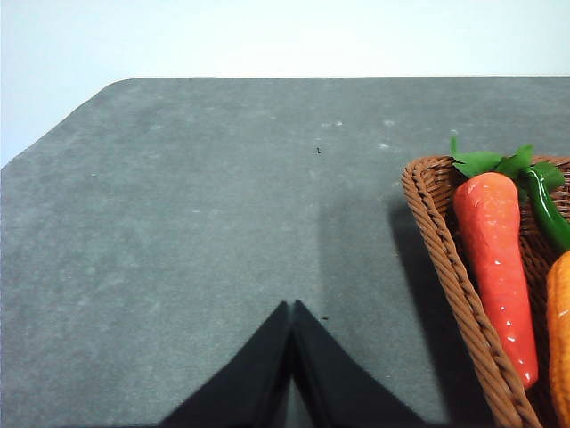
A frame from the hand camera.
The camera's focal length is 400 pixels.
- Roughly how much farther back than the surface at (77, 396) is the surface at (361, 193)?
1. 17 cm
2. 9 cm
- 1.
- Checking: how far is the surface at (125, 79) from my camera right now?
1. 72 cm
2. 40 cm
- 1.
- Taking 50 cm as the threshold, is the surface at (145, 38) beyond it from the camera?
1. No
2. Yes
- 2.
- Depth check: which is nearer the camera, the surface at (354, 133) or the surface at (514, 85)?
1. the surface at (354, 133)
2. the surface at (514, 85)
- 1.
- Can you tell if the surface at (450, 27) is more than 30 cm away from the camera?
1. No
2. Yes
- 2.
